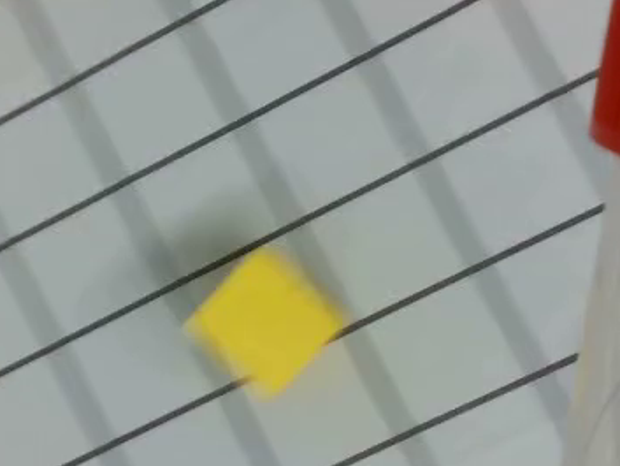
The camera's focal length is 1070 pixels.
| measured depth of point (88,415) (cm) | 36.0 |
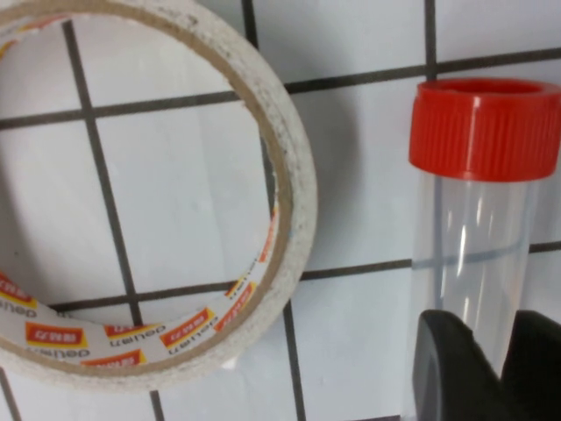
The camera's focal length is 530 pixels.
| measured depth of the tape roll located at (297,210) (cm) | 12.0 |
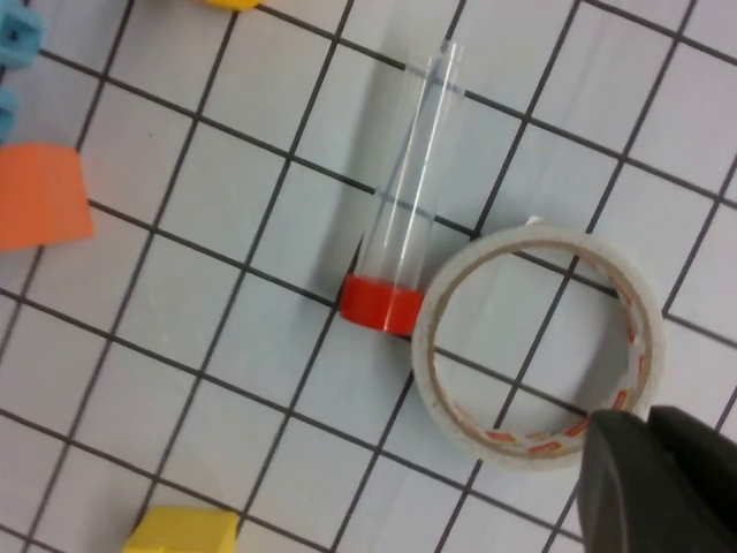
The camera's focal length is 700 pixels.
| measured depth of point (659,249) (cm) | 27.4 |
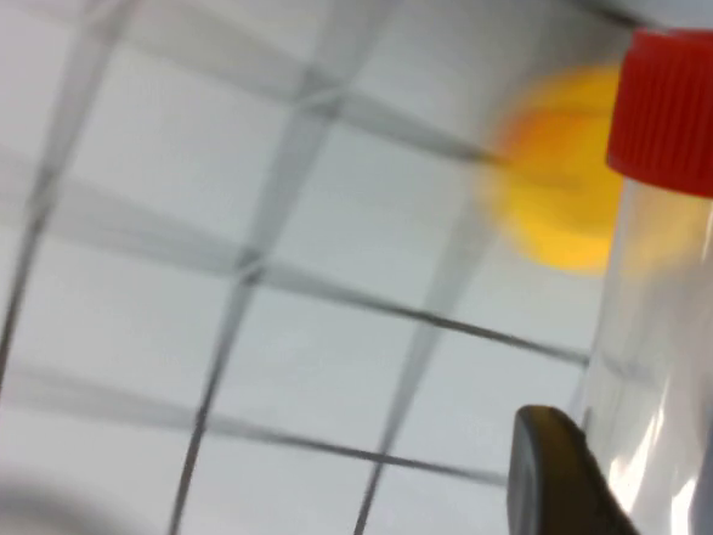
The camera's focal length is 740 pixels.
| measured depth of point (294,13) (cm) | 16.2 |
